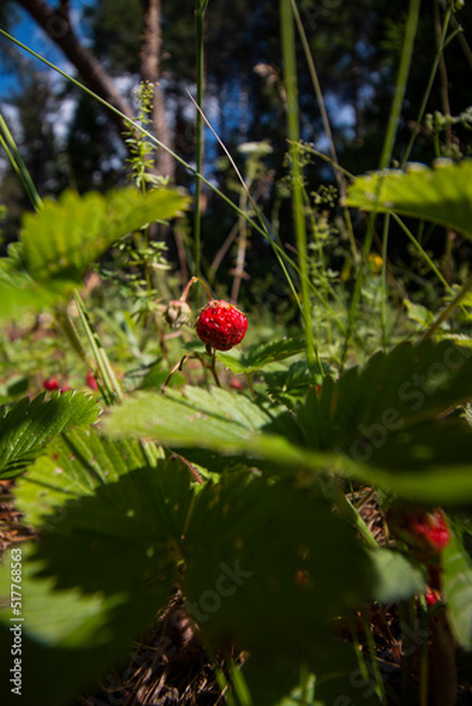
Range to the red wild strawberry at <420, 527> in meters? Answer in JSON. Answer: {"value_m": 0.088}
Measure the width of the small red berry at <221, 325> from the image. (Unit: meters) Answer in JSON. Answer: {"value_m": 0.012}
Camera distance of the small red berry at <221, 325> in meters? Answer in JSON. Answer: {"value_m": 0.135}
